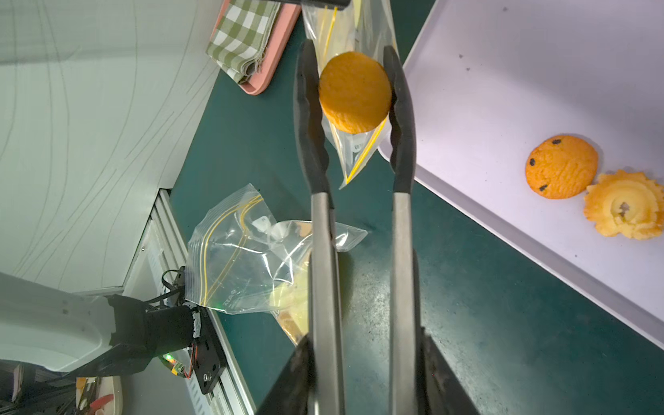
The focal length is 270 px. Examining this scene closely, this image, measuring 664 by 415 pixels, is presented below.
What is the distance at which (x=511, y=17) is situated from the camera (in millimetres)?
208

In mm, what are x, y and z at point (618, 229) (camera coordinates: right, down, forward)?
(182, 14, 152)

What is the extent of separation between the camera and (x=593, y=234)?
0.163 metres

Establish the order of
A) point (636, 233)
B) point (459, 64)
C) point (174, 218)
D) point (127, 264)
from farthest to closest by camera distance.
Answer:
point (127, 264), point (174, 218), point (459, 64), point (636, 233)

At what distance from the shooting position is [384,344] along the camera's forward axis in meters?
0.259

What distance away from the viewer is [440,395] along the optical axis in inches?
2.43

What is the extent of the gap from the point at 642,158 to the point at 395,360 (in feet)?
0.684

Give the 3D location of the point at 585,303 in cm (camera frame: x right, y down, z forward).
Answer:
(17.0, 6.1, 16.5)

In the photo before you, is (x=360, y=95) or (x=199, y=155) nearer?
(x=360, y=95)

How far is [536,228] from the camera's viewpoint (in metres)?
0.184

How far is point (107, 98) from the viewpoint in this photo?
1.665ft

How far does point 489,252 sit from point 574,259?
0.054 metres

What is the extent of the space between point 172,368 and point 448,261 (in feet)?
1.665

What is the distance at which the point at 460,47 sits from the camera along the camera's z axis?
0.234 meters

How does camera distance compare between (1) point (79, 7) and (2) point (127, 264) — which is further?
(2) point (127, 264)

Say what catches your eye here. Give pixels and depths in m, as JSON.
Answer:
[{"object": "round orange cookie", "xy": [354, 90], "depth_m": 0.109}]

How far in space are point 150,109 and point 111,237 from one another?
0.298 meters

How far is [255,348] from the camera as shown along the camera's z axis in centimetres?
39.0
